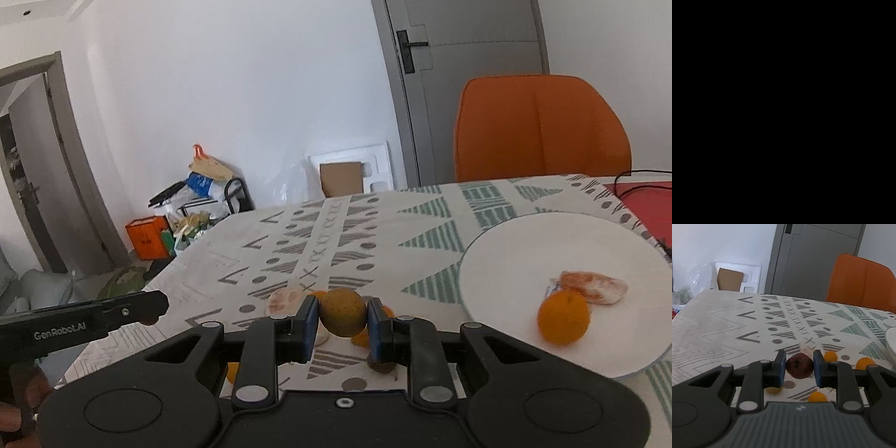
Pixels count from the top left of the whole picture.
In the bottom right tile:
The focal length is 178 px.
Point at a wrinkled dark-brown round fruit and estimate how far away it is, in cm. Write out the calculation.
Pixel: (799, 365)
Edge pixels: (790, 375), (809, 357)
Size in the image = √((809 - 790)² + (375 - 357)²) = 26 px
True size ≈ 2.0 cm
Depth = focal length · true size / size in the image = 178 · 2.0 / 26 = 13.7 cm
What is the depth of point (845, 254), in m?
0.799
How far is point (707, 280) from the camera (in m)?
1.338
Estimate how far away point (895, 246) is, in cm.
121.6
